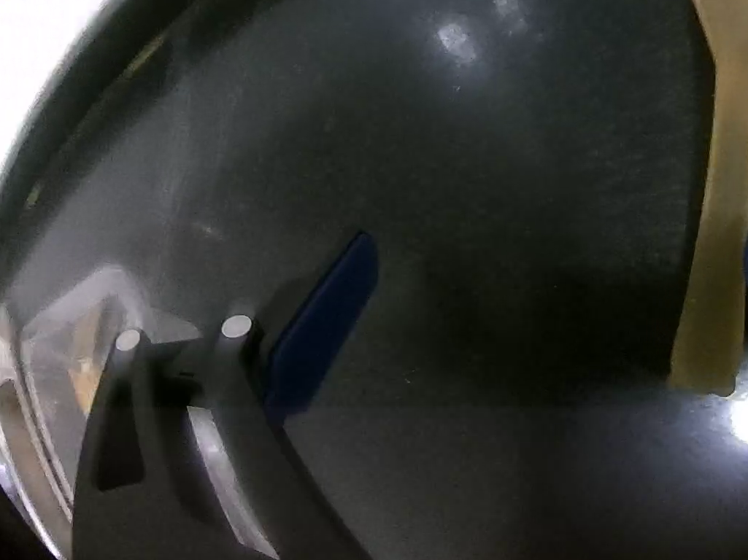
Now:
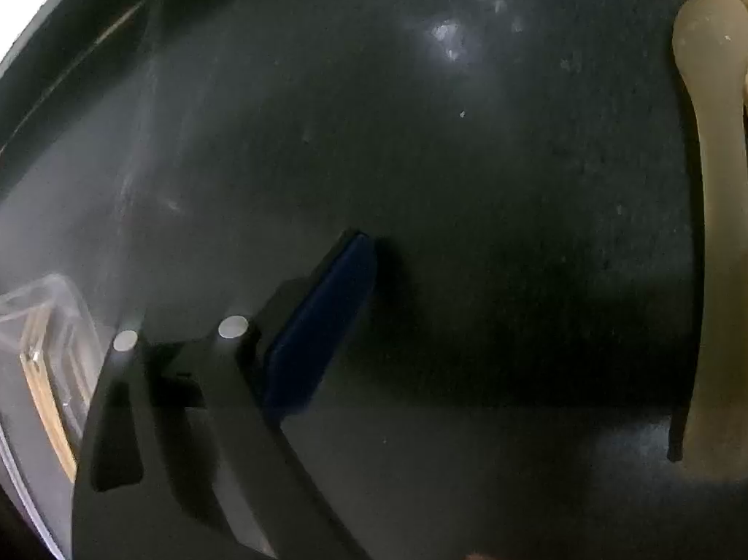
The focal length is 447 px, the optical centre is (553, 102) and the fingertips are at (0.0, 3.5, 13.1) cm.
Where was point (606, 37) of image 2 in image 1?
[588, 21]
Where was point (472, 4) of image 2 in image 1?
[469, 3]
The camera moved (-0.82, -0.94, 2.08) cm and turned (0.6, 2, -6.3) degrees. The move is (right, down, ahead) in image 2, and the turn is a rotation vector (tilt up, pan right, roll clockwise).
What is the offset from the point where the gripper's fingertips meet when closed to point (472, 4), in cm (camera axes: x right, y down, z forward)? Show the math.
Match in image 1: (469, 3)
Lens distortion: too large to triangulate
Estimated depth ≈ 14.1 cm
Right of the camera = (x − centre x) × depth / focal length = (472 − 553) × 14.1 / 447 = -2.6 cm
Down from the camera = (y − centre y) × depth / focal length = (4 − 102) × 14.1 / 447 = -3.1 cm
From the fingertips = (right, down, depth) − fingertips = (-2.6, -3.1, 14.1) − (0.0, 3.5, 13.1) = (-2.6, -6.6, 1.0) cm
Between the fingers? no
